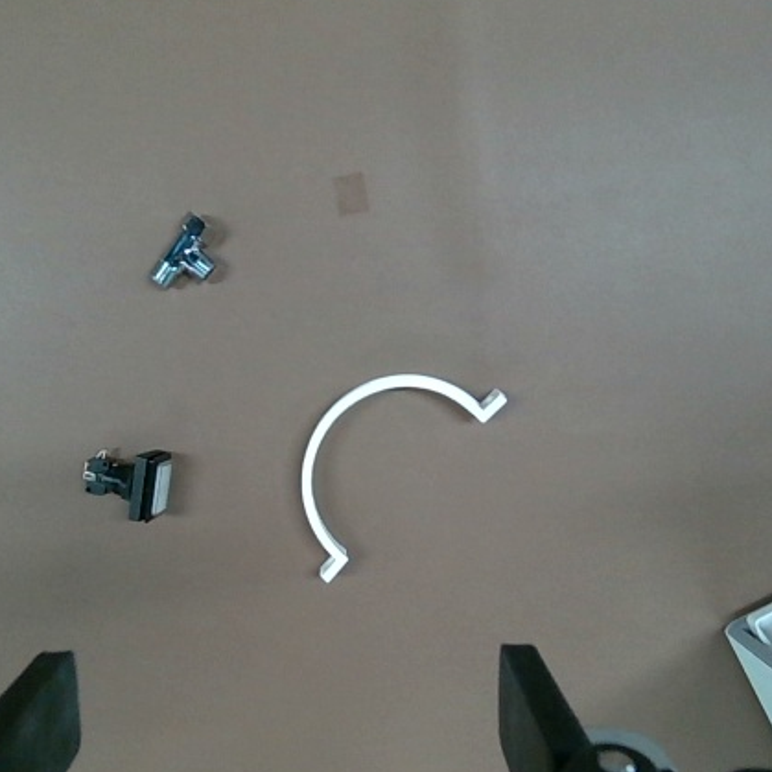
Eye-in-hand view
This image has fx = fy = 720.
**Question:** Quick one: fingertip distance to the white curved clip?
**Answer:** 39.7 cm

